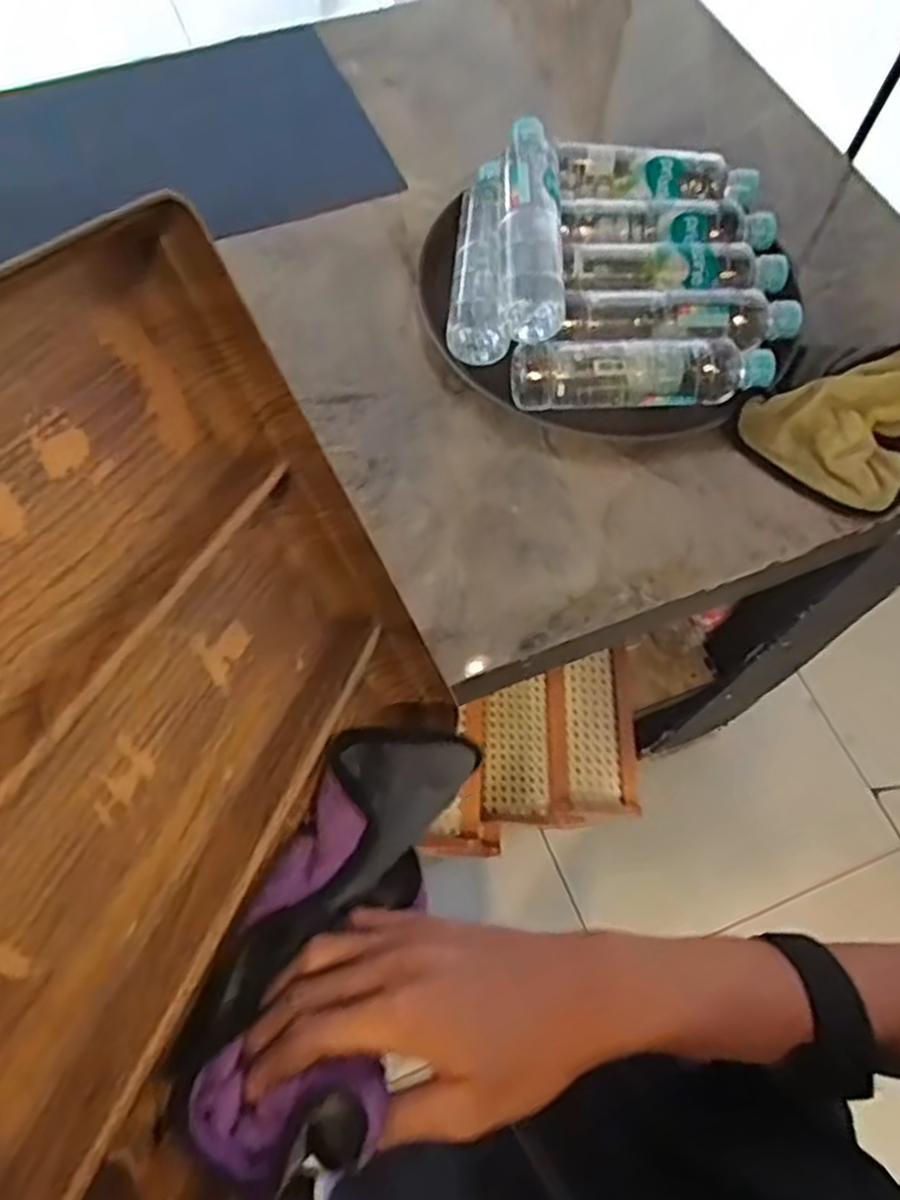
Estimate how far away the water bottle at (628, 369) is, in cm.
67.5
